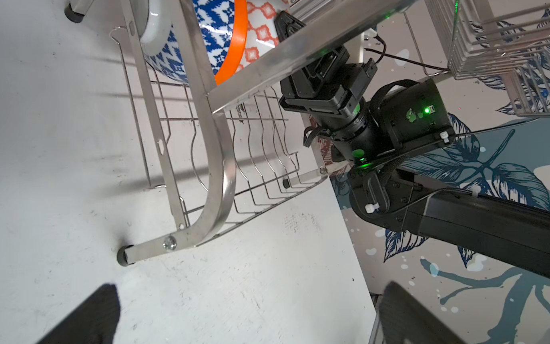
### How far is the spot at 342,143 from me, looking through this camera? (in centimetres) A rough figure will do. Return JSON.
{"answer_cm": 34}

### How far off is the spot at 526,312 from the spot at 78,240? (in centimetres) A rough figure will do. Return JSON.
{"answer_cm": 80}

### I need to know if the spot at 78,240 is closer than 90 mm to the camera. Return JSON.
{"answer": false}

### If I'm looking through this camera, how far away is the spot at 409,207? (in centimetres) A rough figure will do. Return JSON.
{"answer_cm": 33}

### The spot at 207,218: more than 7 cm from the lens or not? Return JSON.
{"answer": true}

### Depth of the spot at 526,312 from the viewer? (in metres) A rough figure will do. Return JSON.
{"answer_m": 0.62}

